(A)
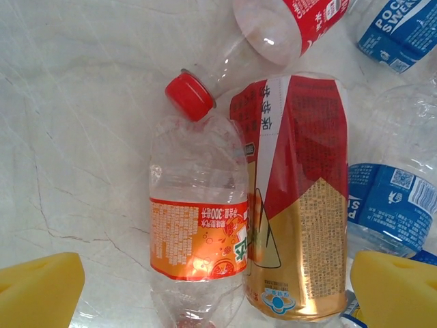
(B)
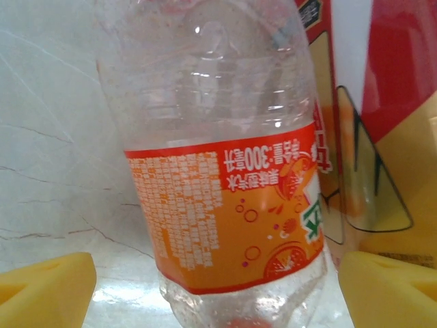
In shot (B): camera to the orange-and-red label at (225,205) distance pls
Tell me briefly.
Looks like 2.6 inches.
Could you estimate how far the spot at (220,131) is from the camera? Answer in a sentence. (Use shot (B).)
It's roughly 2.5 inches from the lens.
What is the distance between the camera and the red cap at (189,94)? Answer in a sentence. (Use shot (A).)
Its depth is about 6.4 inches.
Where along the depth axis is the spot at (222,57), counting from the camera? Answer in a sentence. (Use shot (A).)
It's roughly 8.1 inches from the lens.
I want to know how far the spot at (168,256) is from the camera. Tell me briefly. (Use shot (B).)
3.0 inches, roughly.
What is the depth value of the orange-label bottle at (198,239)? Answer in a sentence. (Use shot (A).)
That's 5.4 inches.
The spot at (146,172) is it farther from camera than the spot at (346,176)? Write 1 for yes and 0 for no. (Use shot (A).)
1
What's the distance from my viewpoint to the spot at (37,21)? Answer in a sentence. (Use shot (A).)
The depth is 6.6 inches.
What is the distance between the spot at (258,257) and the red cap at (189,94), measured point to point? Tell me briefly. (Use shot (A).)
approx 4.1 inches
